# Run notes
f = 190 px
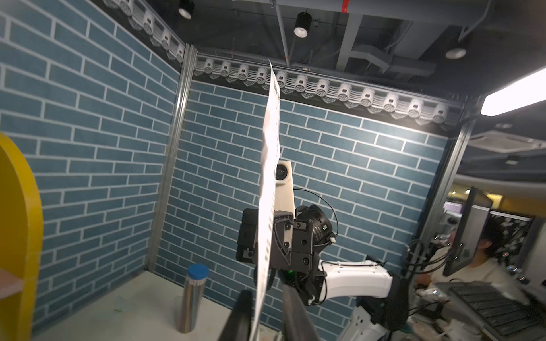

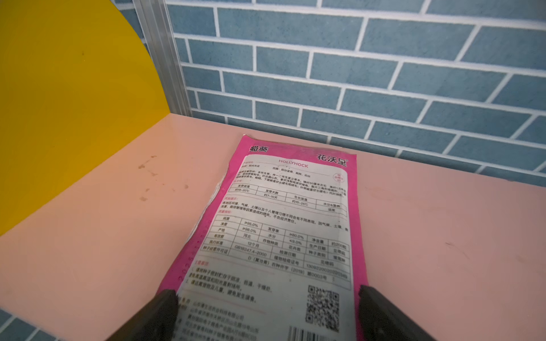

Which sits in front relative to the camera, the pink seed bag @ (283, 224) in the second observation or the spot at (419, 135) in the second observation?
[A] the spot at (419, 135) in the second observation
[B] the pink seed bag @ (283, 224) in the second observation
B
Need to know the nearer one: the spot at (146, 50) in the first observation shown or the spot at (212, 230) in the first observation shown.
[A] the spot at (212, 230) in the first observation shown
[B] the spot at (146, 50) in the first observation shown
B
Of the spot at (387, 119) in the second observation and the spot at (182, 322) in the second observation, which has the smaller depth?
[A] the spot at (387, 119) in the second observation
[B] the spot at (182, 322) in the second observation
B
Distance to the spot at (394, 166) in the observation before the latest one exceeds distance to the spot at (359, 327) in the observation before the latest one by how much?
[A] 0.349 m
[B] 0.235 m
B
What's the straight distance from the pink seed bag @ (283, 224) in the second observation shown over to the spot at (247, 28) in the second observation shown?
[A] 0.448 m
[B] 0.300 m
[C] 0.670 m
B
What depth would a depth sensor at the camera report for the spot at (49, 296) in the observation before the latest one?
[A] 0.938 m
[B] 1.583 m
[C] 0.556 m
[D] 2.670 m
C
